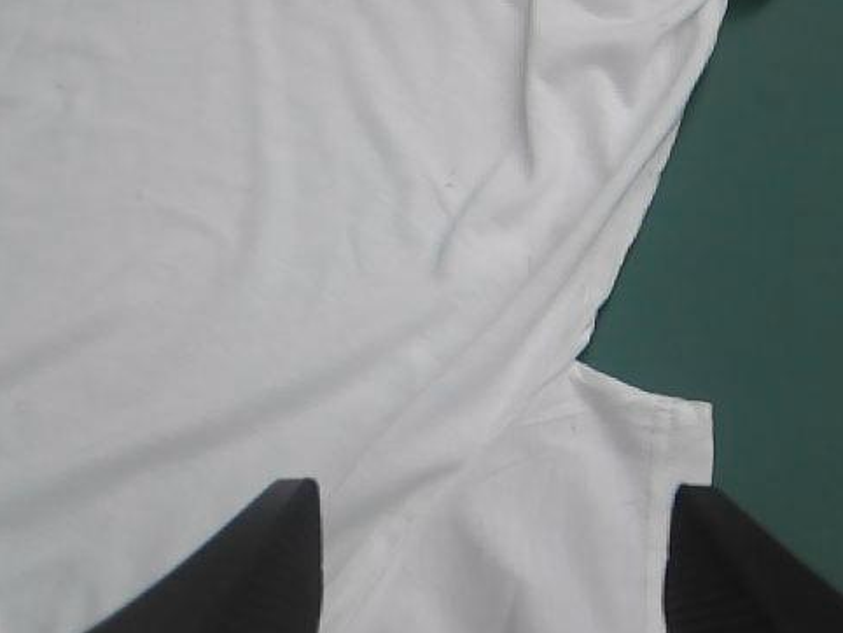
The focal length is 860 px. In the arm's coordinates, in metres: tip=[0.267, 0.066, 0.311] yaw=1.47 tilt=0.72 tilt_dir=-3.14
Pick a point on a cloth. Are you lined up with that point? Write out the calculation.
Cloth: at (278, 200)
Where the gripper would land if it went straight down: (533, 601)
Offset right in the picture ≈ -0.118 m
Offset up in the picture ≈ 0.176 m
Picture right, in the arm's axes = (cos(yaw), sin(yaw)) = (cos(1.47), sin(1.47)) = (0.101, 0.995)
Picture up, in the arm's axes = (-sin(yaw), cos(yaw)) = (-0.995, 0.101)
Move = offset right · picture right + offset up · picture up = -0.118 · (0.101, 0.995) + 0.176 · (-0.995, 0.101) = (-0.187, -0.100) m
Target = tip + move = (0.267, 0.066) + (-0.187, -0.100) = (0.080, -0.034) m
Length of the move = √((-0.187)² + (-0.100)²) = 0.212 m
Lined up (within 0.02 m)? 0.212 ≥ 0.02, so no
